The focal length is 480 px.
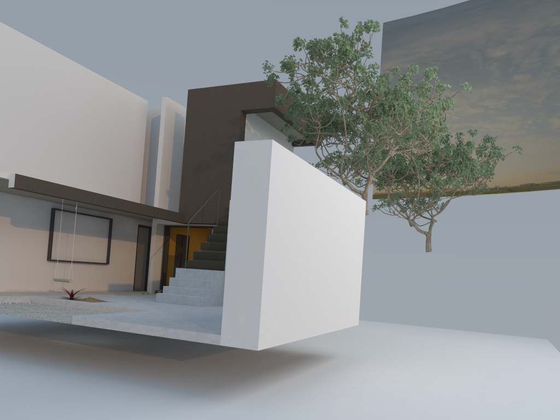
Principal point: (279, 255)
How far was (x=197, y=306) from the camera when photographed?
31.2ft

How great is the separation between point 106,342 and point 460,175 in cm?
1321

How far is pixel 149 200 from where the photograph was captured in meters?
15.3

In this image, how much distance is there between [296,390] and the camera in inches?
247

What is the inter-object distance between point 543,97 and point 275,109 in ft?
42.1

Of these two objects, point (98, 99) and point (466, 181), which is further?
point (466, 181)

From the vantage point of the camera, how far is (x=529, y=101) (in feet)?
64.6

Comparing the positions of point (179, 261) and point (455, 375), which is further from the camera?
point (179, 261)

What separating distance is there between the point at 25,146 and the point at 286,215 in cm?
810

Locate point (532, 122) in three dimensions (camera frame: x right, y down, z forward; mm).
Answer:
(10223, -5404, 19556)

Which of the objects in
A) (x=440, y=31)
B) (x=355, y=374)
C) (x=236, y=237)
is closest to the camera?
(x=236, y=237)

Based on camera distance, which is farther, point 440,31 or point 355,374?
point 440,31

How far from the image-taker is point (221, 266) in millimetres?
10469

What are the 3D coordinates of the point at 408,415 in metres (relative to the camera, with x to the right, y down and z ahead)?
(1.46, 1.81, 5.48)

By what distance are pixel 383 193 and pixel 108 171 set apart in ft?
46.3

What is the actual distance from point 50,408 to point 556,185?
63.9 ft

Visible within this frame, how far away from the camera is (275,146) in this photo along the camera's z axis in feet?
18.1

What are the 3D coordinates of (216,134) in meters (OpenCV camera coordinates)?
(-1.73, -3.27, 13.07)

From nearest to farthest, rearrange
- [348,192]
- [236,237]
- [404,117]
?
1. [236,237]
2. [348,192]
3. [404,117]

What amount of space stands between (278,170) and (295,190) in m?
0.55

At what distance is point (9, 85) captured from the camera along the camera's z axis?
1061cm

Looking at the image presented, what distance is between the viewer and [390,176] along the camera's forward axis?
1665cm

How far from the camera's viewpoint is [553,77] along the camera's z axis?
751 inches
